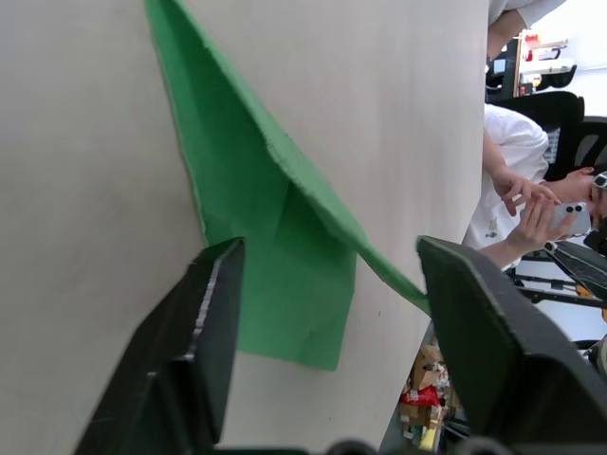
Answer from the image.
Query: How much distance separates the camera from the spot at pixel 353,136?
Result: 18.5 cm or so.
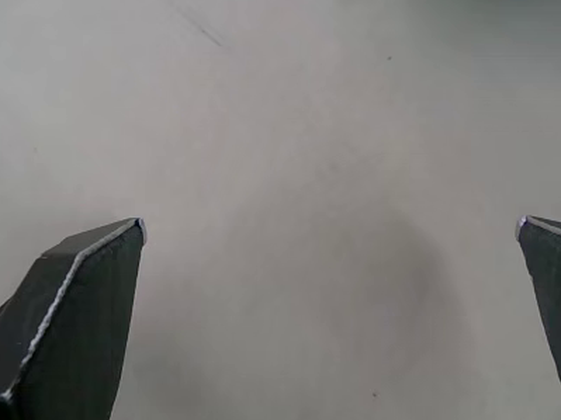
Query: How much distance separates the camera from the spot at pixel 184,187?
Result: 13.5 cm or so.
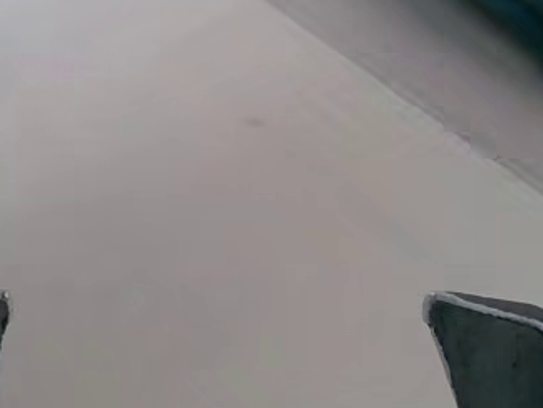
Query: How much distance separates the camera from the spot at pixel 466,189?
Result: 27.2 cm or so.
